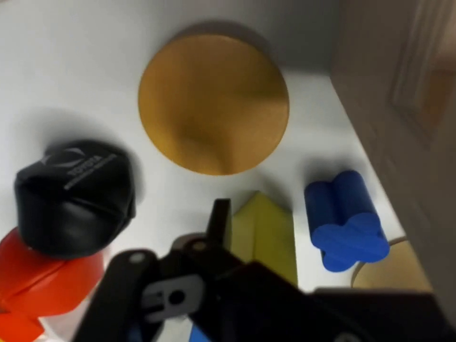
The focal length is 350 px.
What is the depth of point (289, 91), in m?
0.175
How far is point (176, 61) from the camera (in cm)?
14.8
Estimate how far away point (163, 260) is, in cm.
11.6
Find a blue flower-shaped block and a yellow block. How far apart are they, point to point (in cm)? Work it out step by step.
Blue flower-shaped block: at (345, 223), depth ≈ 17.3 cm
Yellow block: at (265, 238), depth ≈ 17.9 cm
Gap across the image ≈ 4.0 cm
Depth gap = 17.9 − 17.3 = 0.6 cm
Distance = √(gap across the image² + depth gap²) = √(4.0² + 0.6²) = 4.0 cm
